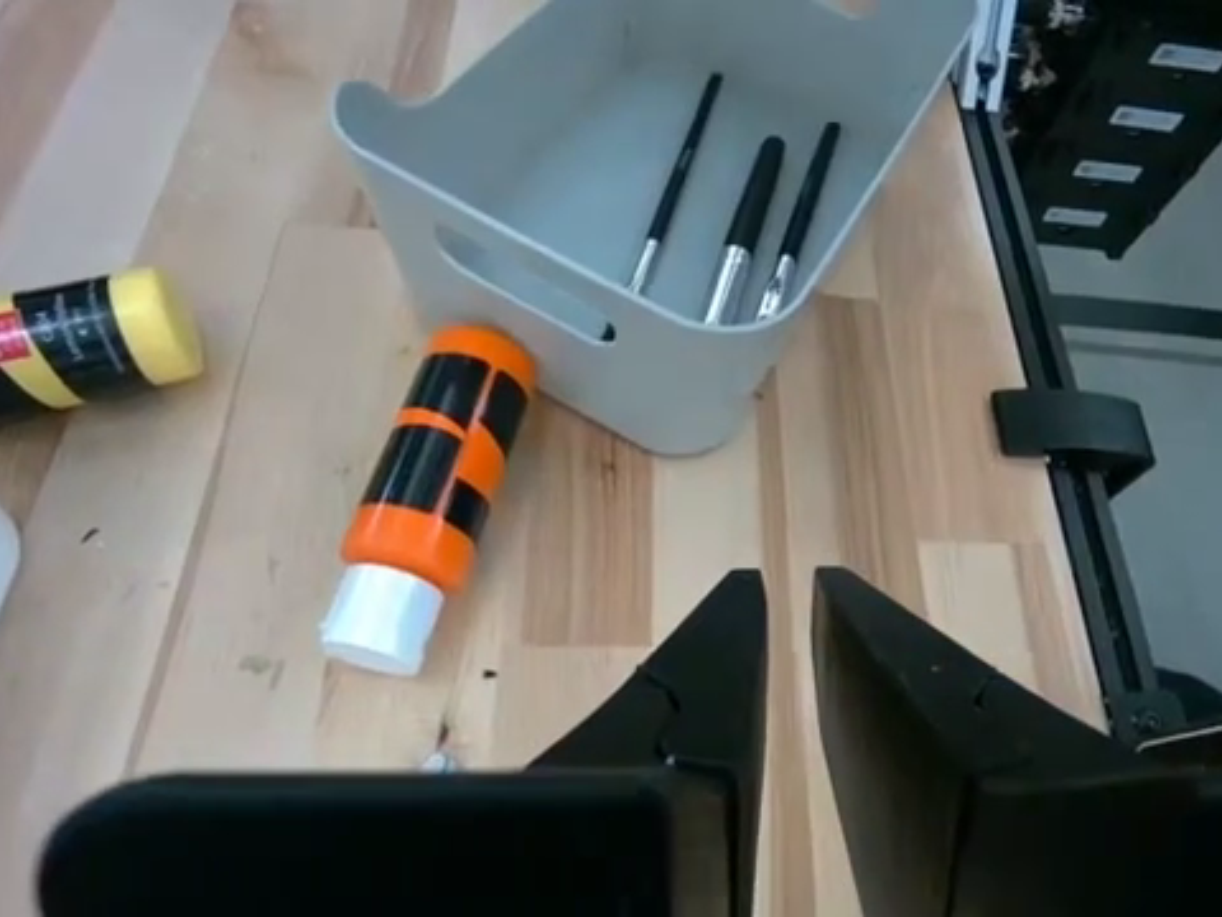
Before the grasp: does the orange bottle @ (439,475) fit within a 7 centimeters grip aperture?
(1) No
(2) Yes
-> (2)
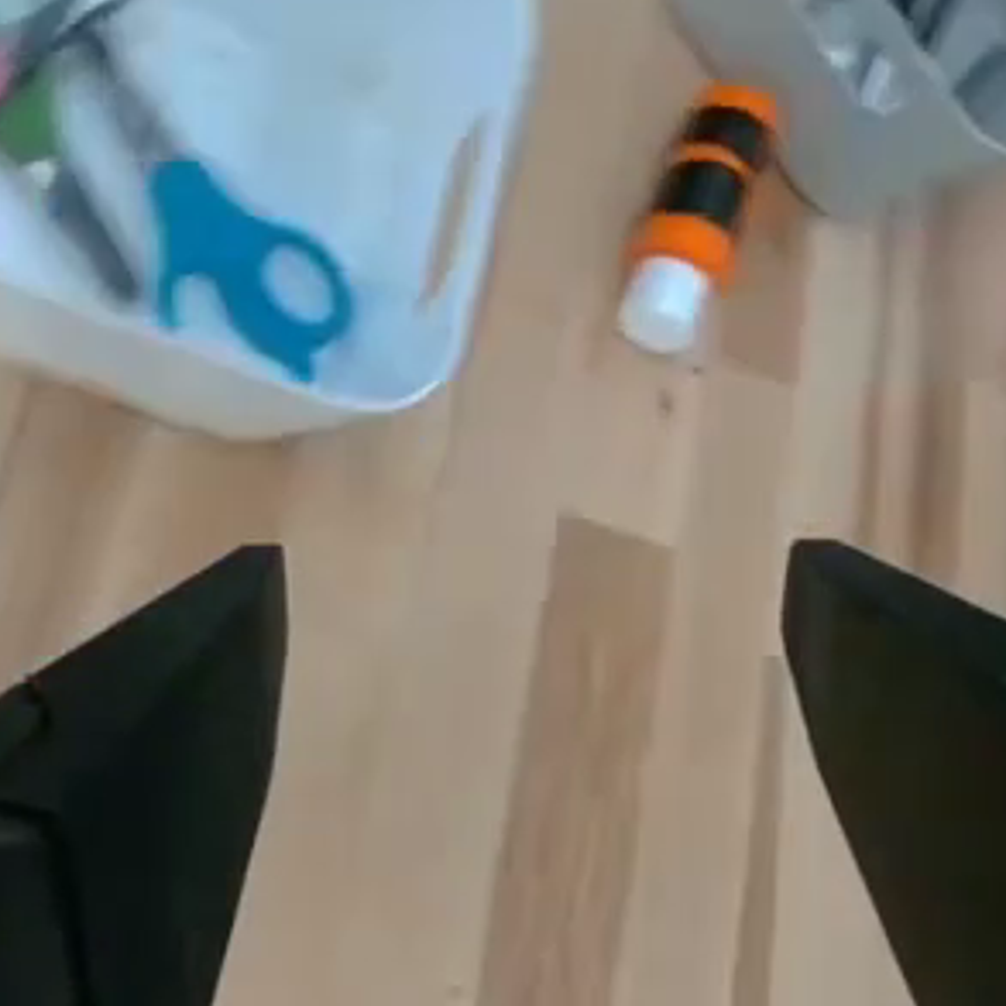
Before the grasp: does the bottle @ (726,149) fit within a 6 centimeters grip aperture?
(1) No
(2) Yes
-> (2)
